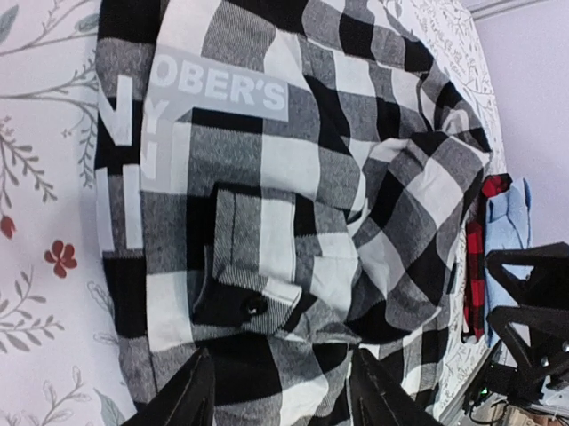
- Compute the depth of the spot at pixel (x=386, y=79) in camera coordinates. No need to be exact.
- about 24 cm
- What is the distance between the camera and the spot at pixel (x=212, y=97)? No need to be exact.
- about 14 cm
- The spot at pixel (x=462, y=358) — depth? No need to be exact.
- about 38 cm
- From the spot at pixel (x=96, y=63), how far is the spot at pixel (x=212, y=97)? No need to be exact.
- about 6 cm
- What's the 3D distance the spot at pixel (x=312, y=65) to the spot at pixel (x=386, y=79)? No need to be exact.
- about 9 cm
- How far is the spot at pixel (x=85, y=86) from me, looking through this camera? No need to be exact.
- about 12 cm
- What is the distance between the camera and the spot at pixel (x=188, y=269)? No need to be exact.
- about 13 cm
